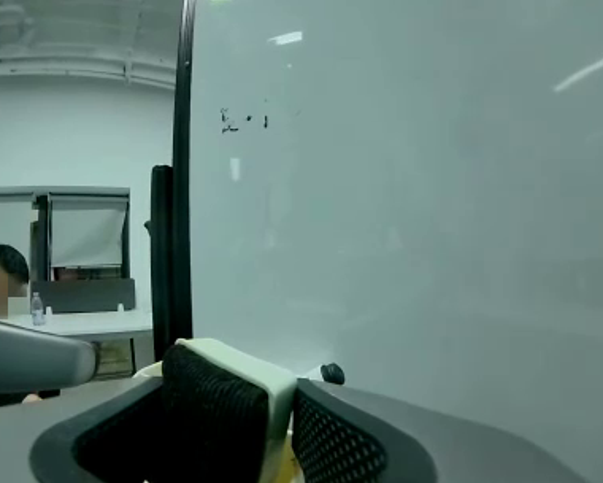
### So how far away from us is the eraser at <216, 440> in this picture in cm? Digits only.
7.1

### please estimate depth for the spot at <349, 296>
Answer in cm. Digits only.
13.9

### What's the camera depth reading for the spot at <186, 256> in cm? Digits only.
18.1

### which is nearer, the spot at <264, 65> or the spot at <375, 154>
spot at <375, 154>

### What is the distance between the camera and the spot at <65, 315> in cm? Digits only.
106.8

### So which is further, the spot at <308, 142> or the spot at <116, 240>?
spot at <116, 240>

